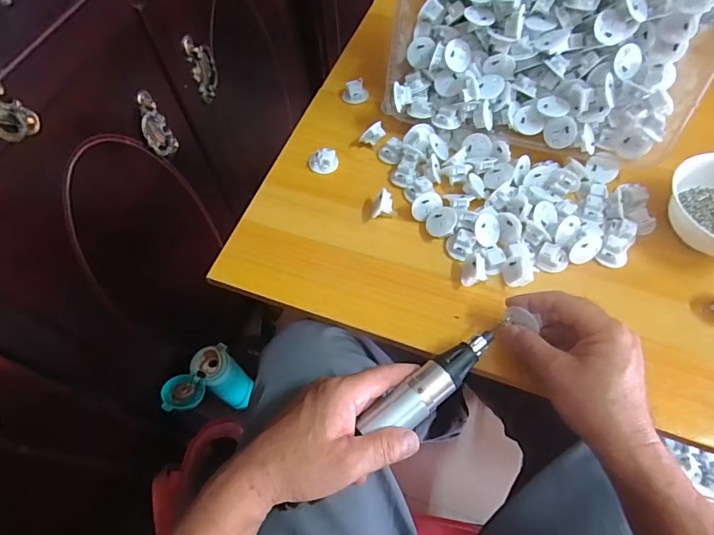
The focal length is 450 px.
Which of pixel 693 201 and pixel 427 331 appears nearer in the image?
pixel 427 331

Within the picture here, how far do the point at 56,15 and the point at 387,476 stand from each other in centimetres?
47.0

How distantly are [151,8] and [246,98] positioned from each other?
8.29 inches

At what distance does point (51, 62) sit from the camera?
0.361 meters

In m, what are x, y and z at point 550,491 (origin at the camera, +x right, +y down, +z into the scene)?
(0.189, 0.219, 0.440)

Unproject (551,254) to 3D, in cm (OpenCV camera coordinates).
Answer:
(18.8, -1.3, 43.5)

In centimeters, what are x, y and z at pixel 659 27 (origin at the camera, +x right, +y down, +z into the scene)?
(29.3, -23.3, 43.6)

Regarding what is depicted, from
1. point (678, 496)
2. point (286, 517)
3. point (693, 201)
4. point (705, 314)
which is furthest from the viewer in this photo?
point (693, 201)

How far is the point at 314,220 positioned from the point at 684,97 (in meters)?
0.390

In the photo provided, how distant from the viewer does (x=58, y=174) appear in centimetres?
40.6

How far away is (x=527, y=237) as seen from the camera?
44.4 cm

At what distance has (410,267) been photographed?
450 millimetres

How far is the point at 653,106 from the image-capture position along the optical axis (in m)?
0.444

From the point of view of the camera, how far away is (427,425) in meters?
0.663

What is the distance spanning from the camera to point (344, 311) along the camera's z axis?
0.424 m

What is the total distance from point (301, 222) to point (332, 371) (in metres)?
0.169

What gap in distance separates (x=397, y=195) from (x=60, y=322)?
376mm

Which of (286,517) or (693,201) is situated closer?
(286,517)

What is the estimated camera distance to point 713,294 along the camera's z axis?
0.424 meters

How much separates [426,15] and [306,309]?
0.329 meters

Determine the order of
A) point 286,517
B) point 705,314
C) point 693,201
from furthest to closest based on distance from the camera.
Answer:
point 693,201 → point 705,314 → point 286,517

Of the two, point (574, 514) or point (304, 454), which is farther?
point (574, 514)

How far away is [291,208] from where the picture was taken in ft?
1.605
